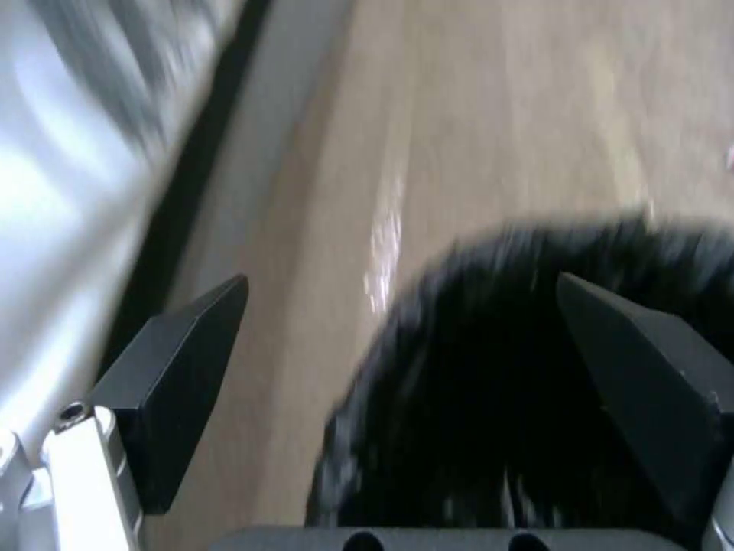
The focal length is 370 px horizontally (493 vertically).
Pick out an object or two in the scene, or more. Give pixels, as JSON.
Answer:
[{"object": "blurred trash bin", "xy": [497, 397]}]

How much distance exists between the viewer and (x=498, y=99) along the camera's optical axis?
0.608 m

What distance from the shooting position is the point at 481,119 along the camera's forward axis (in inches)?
23.36

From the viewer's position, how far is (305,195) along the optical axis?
573 millimetres

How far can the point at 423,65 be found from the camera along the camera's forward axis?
65.9 cm

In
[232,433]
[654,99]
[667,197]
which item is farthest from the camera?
[654,99]

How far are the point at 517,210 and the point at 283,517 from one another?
0.415m

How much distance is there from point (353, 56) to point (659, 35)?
0.523 metres

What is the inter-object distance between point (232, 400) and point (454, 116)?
0.456 metres

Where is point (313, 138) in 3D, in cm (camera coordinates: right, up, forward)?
(-9.3, 17.2, 61.7)

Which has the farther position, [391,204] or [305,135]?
[305,135]

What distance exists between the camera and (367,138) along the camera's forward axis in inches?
23.82

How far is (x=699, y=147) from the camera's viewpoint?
532 mm

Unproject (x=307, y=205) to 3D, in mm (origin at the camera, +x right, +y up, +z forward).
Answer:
(-93, 83, 566)

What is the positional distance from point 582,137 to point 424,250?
28.0 centimetres

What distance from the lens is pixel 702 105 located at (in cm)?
56.1

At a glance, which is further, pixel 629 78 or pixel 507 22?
pixel 507 22

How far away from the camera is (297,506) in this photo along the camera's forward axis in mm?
409
